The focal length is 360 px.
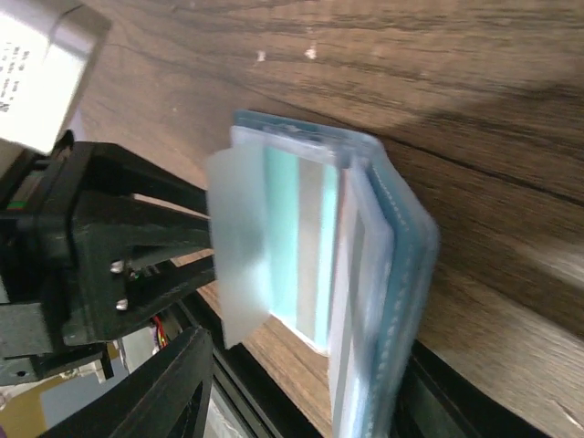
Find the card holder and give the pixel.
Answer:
(401, 236)

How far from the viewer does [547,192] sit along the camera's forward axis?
0.087 meters

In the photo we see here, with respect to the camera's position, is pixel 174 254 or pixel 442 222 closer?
pixel 442 222

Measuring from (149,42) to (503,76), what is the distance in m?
0.243

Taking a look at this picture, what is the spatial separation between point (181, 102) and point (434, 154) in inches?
7.23

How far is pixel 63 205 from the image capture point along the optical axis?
0.123 metres

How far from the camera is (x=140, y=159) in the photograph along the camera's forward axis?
172 mm

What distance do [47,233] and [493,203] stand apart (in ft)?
0.451

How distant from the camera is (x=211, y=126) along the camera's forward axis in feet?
0.696

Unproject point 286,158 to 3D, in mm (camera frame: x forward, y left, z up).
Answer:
(140, 1, 24)

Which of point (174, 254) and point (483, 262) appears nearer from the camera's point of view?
point (483, 262)

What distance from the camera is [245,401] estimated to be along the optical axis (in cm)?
28.9

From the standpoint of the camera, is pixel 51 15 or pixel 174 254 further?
pixel 174 254

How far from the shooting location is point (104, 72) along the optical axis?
362 millimetres

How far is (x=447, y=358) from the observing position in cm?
12.3

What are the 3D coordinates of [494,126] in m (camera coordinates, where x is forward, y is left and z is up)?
(0.092, -0.053, 0.024)

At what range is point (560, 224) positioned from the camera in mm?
86

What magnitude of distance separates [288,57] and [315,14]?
2.1 cm
